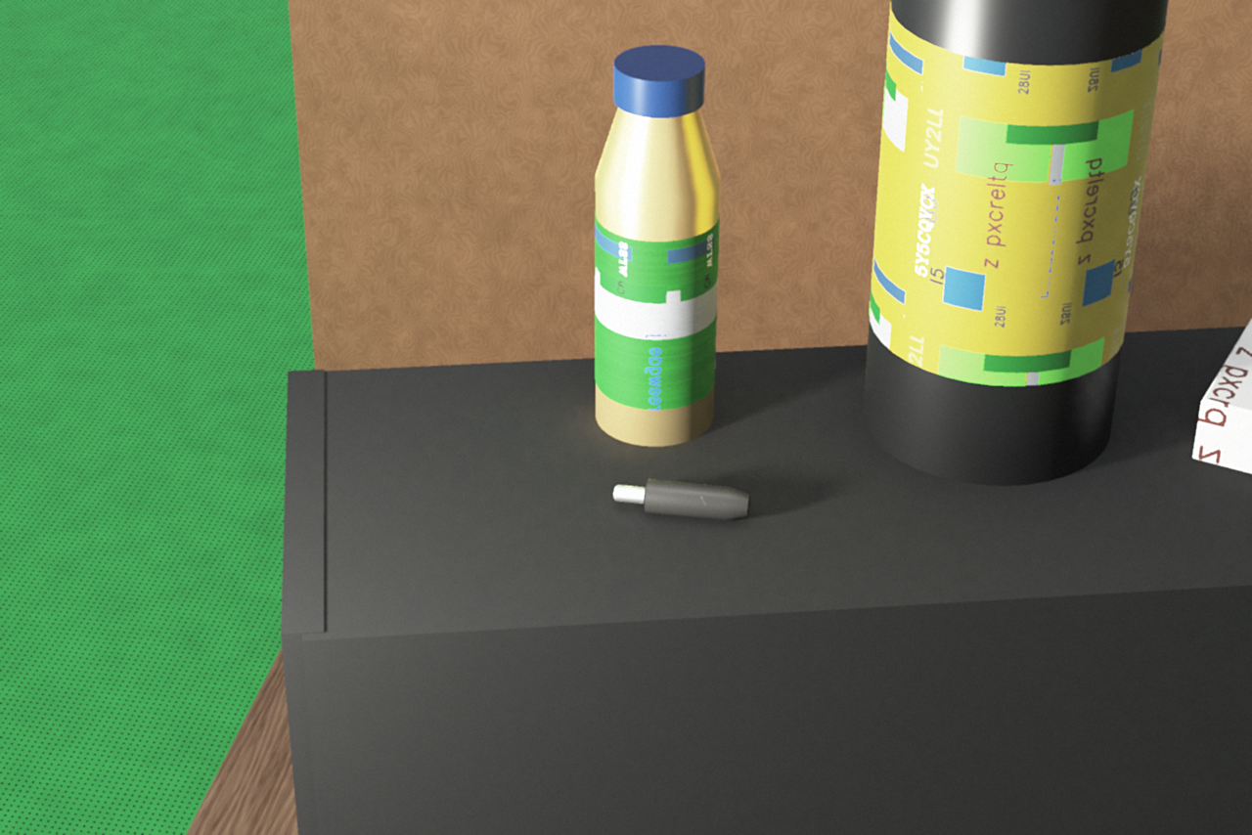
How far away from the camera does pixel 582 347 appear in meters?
1.70

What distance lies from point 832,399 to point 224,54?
3.79 meters

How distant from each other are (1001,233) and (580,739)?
212 millimetres

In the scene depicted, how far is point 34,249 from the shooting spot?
382.7cm

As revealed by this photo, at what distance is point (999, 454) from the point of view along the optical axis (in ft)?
2.66

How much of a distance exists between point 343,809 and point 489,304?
0.94 m

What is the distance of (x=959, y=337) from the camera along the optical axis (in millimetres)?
792

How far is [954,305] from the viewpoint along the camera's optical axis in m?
0.79

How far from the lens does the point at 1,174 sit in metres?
4.06

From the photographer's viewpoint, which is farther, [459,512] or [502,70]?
[502,70]

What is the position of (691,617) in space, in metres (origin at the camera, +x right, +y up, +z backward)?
(0.020, -0.063, -0.753)

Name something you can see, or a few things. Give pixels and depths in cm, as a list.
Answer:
- plug [687, 500]: 79.4 cm

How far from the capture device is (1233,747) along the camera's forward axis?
2.644 ft

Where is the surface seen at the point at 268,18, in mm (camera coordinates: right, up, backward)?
(-694, 776, -4647)

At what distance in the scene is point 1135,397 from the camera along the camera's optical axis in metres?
0.87

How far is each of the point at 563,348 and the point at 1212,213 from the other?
1.504ft

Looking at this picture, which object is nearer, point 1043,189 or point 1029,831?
point 1043,189

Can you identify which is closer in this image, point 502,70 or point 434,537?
point 434,537
